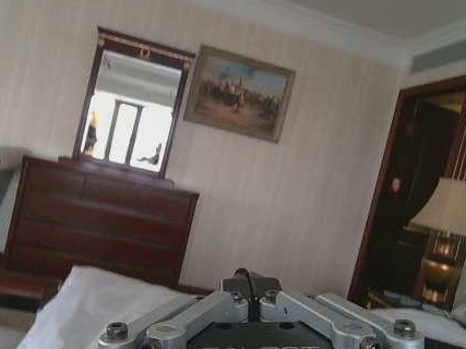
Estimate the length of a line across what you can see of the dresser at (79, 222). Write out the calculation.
True size: about 113.2 cm
Endpoints: (14, 209), (185, 244)
Apparent size = sqrt((185 - 14)^2 + (244 - 209)^2) = 175 px
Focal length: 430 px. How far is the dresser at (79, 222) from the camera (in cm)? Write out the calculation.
Distance = focal length * true size / apparent size = 430 * 113.2 / 175 = 278.1 cm
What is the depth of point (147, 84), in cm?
326.0
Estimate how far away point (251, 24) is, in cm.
342.6
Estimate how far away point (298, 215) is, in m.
3.638
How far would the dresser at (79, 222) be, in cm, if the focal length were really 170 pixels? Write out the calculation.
Distance = focal length * true size / apparent size = 170 * 113.2 / 175 = 110.0 cm
